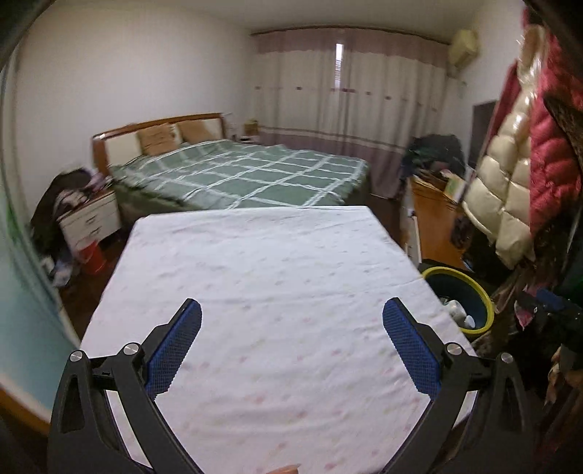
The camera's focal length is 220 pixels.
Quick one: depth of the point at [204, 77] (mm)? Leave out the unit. 2301
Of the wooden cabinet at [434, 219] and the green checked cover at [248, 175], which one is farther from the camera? green checked cover
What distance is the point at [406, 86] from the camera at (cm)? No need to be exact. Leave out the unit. 218
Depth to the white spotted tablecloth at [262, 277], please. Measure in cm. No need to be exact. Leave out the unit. 39
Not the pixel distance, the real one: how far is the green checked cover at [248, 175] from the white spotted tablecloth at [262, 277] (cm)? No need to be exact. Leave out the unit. 128
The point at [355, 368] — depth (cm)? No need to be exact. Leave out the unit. 24
